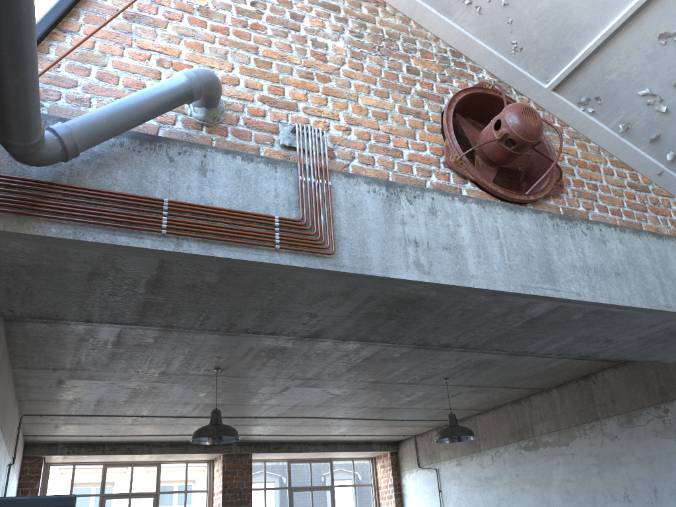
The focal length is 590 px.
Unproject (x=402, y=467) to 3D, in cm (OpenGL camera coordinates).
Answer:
(129, -427, -1172)

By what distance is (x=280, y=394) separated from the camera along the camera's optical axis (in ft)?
24.9

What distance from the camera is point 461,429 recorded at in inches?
276

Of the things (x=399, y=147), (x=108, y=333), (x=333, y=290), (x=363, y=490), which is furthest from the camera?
(x=363, y=490)

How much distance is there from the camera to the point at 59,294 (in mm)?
3172

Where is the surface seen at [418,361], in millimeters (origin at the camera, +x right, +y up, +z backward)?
(919, -1227, -6654)

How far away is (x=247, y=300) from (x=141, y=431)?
22.1 ft

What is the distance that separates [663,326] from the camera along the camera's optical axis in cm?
450

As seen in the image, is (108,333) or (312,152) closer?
(312,152)

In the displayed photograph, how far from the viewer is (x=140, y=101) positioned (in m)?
2.84

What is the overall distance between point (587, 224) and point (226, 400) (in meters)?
5.22

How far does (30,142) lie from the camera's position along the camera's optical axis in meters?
2.36

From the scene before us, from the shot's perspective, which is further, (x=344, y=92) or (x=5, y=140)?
(x=344, y=92)

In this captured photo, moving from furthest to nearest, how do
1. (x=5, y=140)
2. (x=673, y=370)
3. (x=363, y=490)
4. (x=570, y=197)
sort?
1. (x=363, y=490)
2. (x=673, y=370)
3. (x=570, y=197)
4. (x=5, y=140)

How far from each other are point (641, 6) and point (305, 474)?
10307 millimetres

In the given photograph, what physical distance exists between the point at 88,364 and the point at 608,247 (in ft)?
16.0

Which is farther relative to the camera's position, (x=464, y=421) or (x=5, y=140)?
(x=464, y=421)

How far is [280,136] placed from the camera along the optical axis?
3510mm

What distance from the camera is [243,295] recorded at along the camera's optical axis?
3370 mm

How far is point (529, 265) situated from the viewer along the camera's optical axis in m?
3.79

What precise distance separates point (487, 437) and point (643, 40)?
6.96 metres

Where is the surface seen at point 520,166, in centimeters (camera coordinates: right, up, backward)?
(143, 68, -457)

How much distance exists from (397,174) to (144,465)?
29.7 feet
